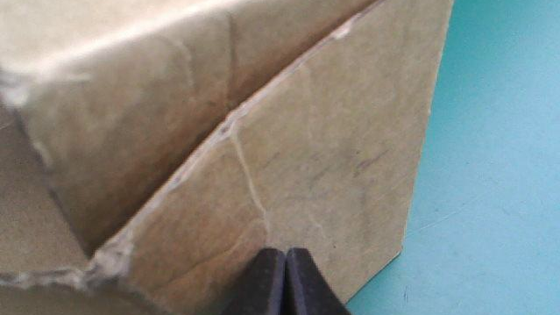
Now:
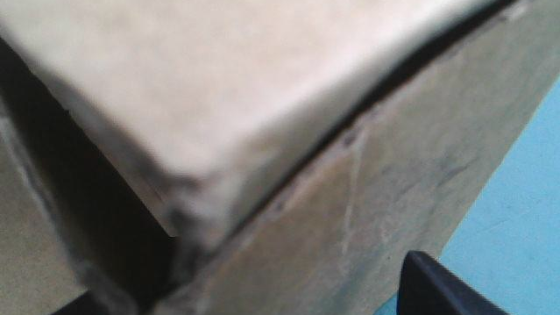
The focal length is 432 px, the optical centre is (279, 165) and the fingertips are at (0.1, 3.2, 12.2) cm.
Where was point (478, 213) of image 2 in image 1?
[419, 209]
